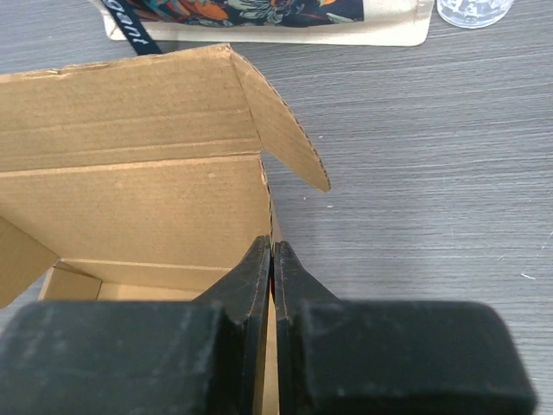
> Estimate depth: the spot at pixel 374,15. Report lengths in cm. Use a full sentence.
The camera sees the spot at pixel 374,15 at a depth of 28.7 cm.
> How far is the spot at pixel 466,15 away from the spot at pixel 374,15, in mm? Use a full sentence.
The direct distance between the spot at pixel 466,15 and the spot at pixel 374,15 works out to 81 mm.
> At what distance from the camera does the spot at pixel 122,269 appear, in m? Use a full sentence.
In camera coordinates, the spot at pixel 122,269 has a depth of 0.234 m.
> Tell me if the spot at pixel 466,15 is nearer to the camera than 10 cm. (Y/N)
N
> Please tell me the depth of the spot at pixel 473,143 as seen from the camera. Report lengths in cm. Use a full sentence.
The spot at pixel 473,143 lies at roughly 26.4 cm from the camera.
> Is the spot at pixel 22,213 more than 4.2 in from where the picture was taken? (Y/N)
Y
